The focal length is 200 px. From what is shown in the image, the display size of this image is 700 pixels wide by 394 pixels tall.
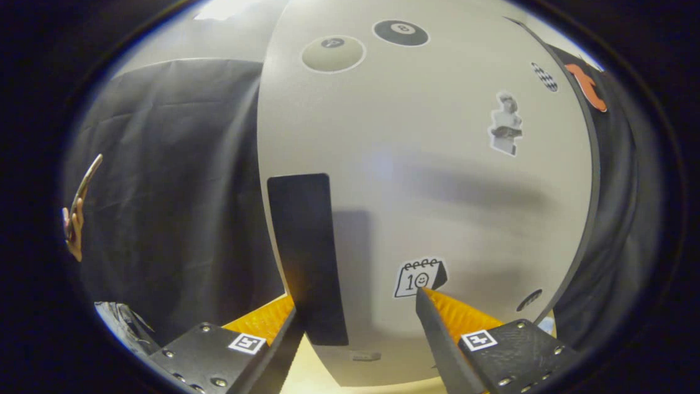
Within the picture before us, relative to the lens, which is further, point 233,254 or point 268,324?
point 233,254

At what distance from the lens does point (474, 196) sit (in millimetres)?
117

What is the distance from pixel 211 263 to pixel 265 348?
535 mm

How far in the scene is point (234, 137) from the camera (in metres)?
0.551

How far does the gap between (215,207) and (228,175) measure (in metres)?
0.118

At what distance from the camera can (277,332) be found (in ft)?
0.268

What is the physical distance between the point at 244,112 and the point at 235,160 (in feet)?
0.654

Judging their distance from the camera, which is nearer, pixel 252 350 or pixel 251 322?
pixel 252 350

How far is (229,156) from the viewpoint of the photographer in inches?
21.39

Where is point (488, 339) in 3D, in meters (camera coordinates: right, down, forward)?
(0.062, 0.073, 0.053)

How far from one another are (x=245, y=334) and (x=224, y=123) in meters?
0.669

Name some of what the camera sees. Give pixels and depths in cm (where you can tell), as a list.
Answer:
- white cabinet door (436, 187): 11.9 cm
- dark handle (306, 256)

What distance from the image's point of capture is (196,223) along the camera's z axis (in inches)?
17.30

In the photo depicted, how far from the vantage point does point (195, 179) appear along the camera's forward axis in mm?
450

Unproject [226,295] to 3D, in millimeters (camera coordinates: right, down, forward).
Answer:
(-385, 327, 466)

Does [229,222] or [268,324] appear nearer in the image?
[268,324]

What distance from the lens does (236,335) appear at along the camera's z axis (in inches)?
2.60

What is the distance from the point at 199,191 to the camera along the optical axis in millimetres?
459
